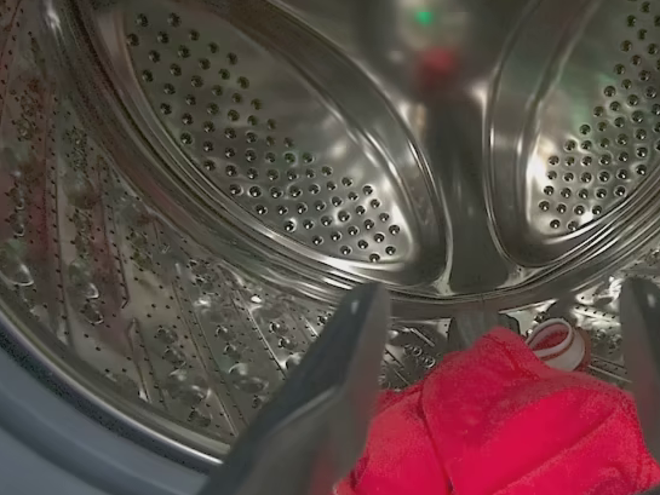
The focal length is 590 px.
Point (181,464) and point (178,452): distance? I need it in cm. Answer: That's roughly 0.6 cm.
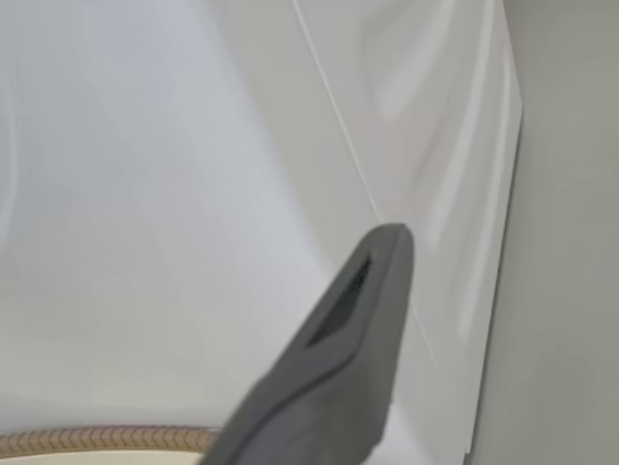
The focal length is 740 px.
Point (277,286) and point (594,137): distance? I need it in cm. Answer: That's roughly 50.6 cm.
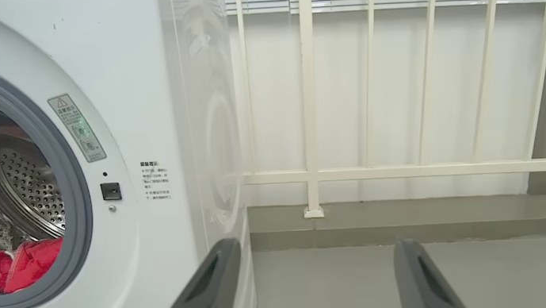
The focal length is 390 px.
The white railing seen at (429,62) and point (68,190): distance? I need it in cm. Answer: That's roughly 125.1 cm.
